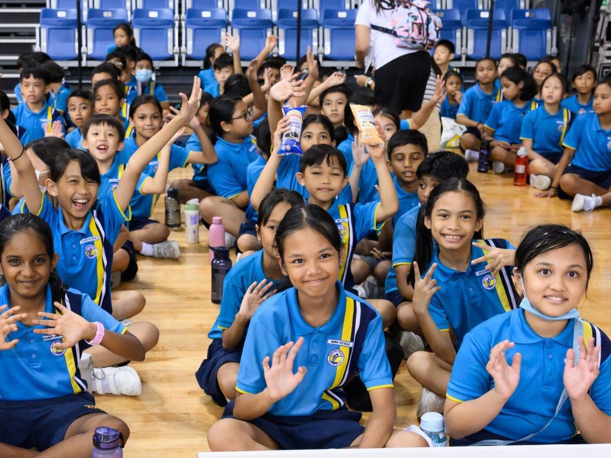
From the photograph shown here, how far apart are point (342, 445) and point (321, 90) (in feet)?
9.07

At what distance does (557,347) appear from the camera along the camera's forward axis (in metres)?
2.09

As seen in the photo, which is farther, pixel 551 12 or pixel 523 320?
pixel 551 12

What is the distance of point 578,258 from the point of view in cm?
206

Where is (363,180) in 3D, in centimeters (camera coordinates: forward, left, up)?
(406, -27, 23)

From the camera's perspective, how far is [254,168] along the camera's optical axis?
4.23 m

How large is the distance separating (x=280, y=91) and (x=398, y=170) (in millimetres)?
669

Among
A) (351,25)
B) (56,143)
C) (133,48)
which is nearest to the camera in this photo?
(56,143)

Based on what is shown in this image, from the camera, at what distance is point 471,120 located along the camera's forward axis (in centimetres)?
730

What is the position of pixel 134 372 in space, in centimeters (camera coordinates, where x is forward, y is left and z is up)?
(294, 60, -51)

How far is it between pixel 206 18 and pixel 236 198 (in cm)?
477

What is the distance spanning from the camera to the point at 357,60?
217 inches

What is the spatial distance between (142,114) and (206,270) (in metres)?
0.91

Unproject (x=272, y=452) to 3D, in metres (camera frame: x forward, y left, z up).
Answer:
(1.44, 0.06, -0.38)

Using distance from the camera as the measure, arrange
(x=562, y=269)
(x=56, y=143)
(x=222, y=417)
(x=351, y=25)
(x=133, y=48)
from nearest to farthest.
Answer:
1. (x=562, y=269)
2. (x=222, y=417)
3. (x=56, y=143)
4. (x=133, y=48)
5. (x=351, y=25)

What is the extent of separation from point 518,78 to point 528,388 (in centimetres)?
505

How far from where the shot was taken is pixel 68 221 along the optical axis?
3.11 meters

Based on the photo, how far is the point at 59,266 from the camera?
3.07m

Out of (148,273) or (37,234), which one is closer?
(37,234)

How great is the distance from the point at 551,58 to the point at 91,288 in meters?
5.05

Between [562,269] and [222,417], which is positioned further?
[222,417]

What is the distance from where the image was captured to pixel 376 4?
17.6 ft

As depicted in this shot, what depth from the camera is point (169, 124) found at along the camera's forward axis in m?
3.41
